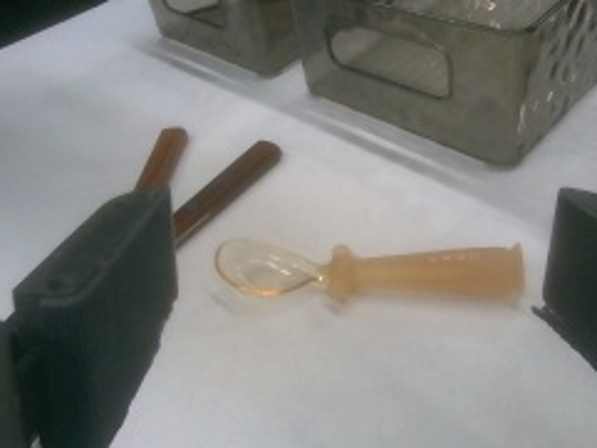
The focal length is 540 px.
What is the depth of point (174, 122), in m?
0.361
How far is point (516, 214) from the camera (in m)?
0.252
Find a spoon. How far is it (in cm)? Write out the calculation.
Position in the image: (263, 271)
Endpoints: (218, 267), (521, 276)
Apparent span = √((521 − 218)² + (276 − 267)²) = 303 px
Real span ≈ 13.5 cm
Depth = focal length × real span ÷ apparent span = 540 × 13.5 ÷ 303 = 24.1 cm
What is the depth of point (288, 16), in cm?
36.7
